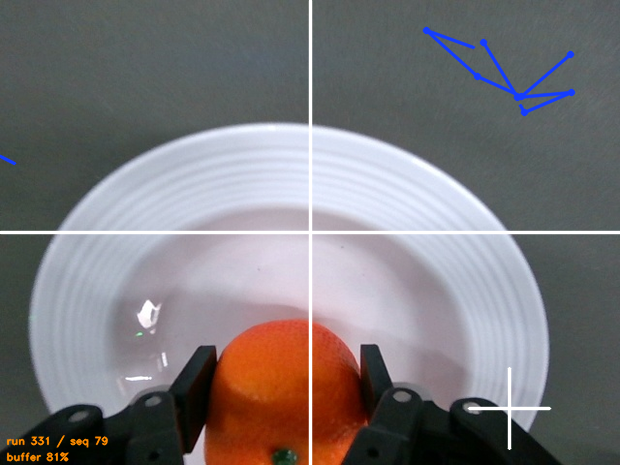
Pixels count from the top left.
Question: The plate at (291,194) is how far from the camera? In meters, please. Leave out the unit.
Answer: 0.15

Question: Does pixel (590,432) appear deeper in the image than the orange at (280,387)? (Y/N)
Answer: Y.

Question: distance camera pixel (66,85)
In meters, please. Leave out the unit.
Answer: 0.16

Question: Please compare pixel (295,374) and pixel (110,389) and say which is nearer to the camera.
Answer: pixel (295,374)

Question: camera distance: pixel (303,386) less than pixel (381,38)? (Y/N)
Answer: Y.

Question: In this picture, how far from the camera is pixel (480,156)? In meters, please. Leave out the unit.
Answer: 0.16

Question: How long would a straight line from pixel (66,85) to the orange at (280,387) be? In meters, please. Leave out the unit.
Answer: 0.15

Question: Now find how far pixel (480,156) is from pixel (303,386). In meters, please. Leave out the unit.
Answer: 0.12

